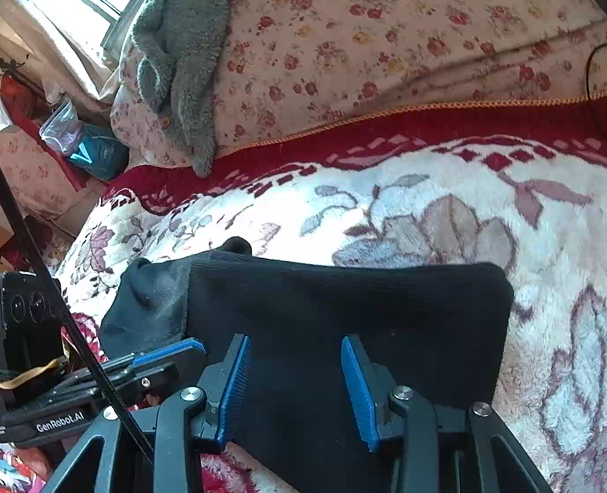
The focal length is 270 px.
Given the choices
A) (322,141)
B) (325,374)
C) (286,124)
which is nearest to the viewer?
(325,374)

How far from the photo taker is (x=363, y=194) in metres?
0.236

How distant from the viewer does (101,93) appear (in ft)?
2.222

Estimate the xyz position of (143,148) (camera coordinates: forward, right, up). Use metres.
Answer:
(0.689, -0.484, 0.314)

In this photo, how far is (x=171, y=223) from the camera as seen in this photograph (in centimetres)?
48.5

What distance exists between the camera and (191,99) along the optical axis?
441mm

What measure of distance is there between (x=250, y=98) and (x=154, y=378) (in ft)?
1.491

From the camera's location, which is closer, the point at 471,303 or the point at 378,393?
the point at 378,393

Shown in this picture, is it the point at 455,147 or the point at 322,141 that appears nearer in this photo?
the point at 455,147

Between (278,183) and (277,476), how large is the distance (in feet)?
1.020

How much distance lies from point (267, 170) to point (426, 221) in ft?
0.932

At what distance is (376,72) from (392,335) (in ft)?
1.107

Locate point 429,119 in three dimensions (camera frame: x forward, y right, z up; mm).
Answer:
(278, 153, 157)

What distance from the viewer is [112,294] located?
0.492 m

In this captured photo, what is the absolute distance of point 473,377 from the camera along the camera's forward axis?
98mm

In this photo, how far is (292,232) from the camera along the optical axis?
252 millimetres

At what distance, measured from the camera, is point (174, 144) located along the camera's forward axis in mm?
584
